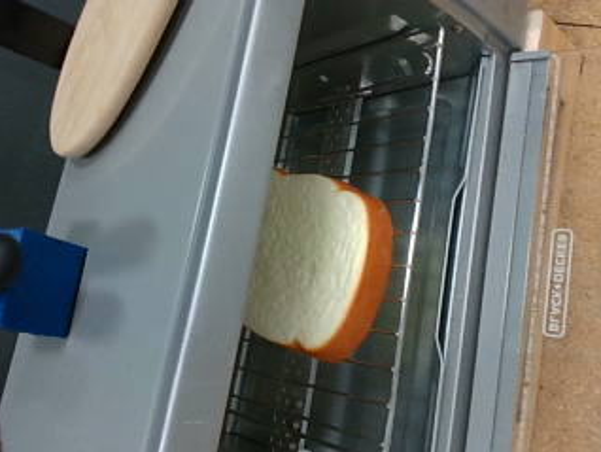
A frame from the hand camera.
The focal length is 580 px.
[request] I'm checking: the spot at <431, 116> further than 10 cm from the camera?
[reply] yes
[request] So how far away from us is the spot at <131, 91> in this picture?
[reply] 31.9 cm
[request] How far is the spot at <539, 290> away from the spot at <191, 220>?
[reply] 19.7 cm
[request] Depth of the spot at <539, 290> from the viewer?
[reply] 32.3 cm
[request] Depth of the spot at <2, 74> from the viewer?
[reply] 47.8 cm
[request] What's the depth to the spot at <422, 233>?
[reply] 37.4 cm
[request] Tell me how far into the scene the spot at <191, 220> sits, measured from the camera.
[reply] 25.7 cm
